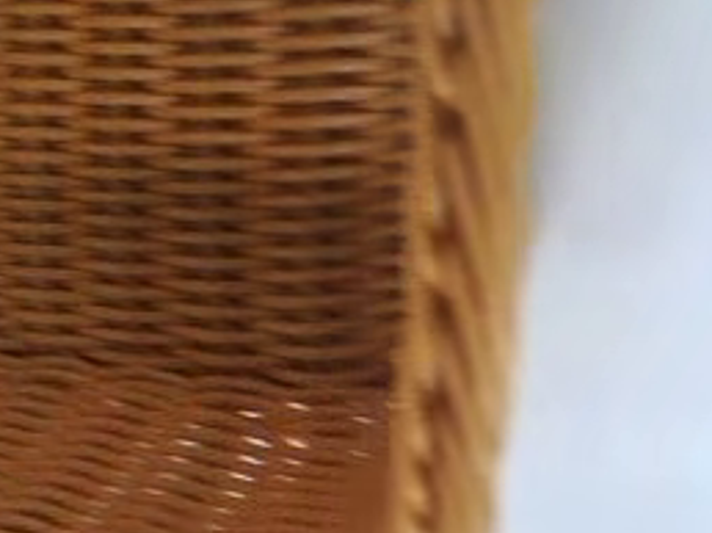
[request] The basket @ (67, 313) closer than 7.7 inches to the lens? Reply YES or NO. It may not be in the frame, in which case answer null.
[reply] NO.
